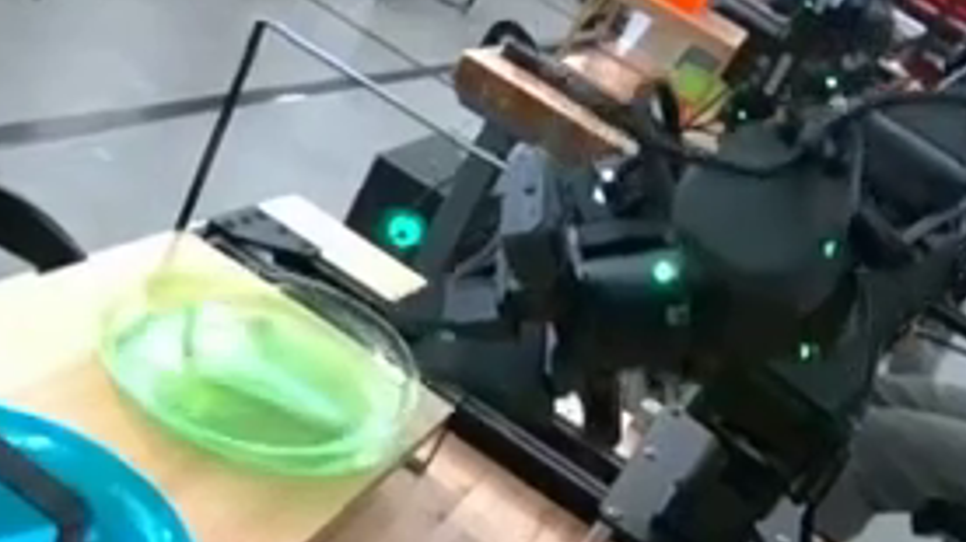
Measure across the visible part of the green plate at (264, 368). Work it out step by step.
True span ≈ 16.8 cm
Edges: (103, 354), (419, 394)
Span in pixels = √((419 - 103)² + (394 - 354)²) = 319 px
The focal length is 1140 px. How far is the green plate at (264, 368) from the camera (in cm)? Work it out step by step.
Depth = focal length × true span / span in pixels = 1140 × 16.8 / 319 = 60.0 cm
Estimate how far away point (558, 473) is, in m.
0.722
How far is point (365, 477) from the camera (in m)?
0.560
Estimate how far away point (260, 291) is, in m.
0.619
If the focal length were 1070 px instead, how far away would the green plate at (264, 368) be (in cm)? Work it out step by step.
Depth = focal length × true span / span in pixels = 1070 × 16.8 / 319 = 56.4 cm
